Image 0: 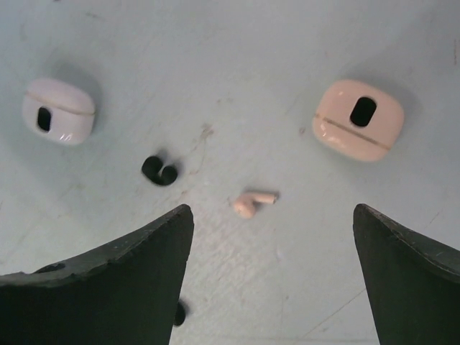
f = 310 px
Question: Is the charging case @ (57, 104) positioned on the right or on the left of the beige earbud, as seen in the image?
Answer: Left.

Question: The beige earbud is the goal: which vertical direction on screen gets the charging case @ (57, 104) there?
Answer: Down.

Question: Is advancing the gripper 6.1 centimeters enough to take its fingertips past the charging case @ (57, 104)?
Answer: No.

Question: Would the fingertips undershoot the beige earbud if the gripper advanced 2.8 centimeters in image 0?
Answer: Yes.

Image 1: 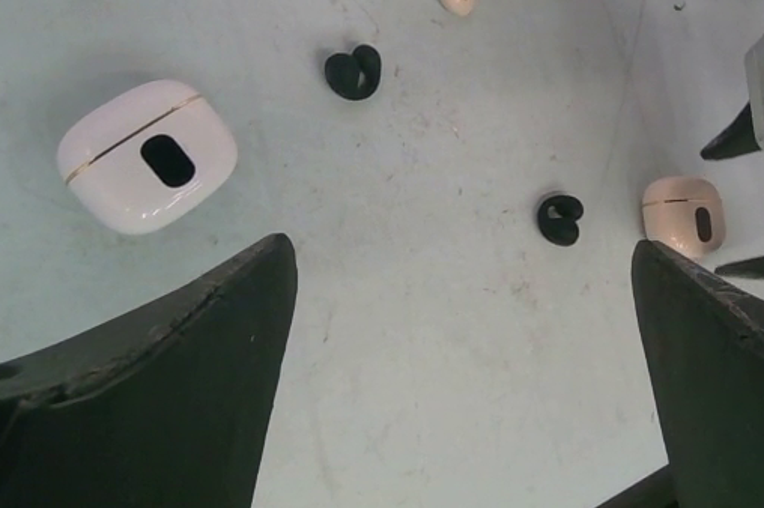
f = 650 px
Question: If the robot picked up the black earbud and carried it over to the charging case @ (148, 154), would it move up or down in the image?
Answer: Down.

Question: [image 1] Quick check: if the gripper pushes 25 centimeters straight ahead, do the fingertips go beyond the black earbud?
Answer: Yes.

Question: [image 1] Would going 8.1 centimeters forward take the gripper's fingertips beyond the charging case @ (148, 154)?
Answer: Yes.

